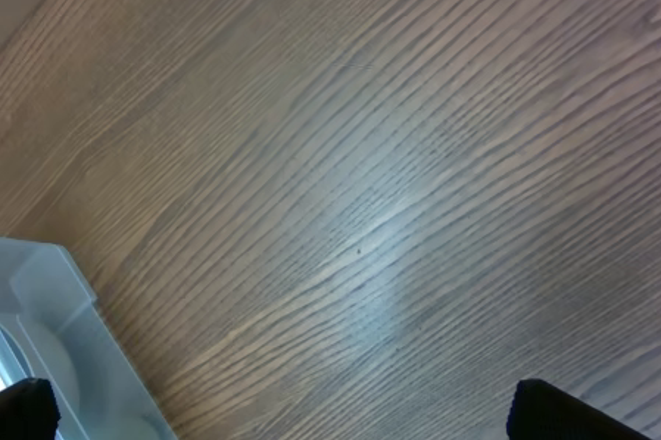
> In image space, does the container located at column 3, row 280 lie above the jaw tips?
yes
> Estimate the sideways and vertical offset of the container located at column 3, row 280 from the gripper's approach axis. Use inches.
8.3 left; 4.5 down
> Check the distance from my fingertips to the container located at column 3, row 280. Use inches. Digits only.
13.5
